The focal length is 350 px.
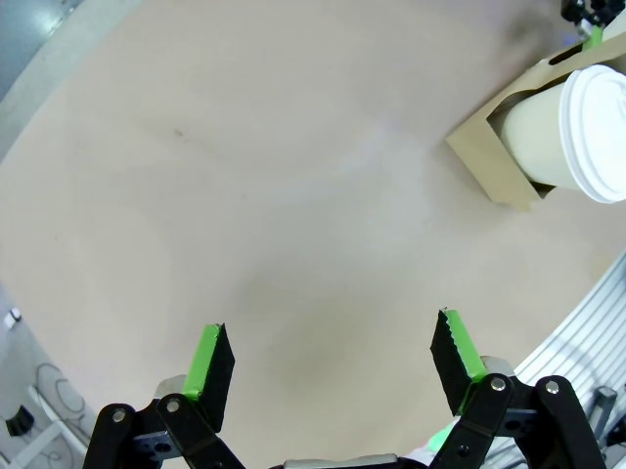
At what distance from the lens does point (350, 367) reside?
0.348 m

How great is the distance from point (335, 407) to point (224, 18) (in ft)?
1.426

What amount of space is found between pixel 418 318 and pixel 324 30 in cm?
31.0

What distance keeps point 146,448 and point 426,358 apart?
320mm

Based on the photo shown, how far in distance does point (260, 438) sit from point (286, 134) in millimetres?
328

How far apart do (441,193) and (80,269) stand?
39.8 centimetres

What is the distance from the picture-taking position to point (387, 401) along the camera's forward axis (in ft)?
1.154

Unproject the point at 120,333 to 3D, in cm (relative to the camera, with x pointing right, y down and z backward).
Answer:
(-21.4, 10.5, -34.7)

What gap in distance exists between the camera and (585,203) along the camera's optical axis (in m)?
0.334

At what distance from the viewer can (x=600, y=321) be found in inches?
19.27

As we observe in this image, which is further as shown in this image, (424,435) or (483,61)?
(424,435)

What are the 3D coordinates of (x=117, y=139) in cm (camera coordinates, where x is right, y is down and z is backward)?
(-20.8, -10.7, -33.0)

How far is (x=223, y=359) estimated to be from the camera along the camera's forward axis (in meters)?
0.123

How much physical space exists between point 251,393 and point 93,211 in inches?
10.31

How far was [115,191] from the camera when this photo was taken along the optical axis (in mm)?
334

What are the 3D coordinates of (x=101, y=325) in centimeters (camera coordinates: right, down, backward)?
(-24.1, 9.8, -34.6)

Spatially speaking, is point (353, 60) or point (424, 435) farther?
point (424, 435)

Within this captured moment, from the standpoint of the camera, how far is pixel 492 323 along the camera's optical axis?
345 mm

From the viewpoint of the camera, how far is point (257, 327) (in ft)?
1.132

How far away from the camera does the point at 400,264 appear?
0.339 metres
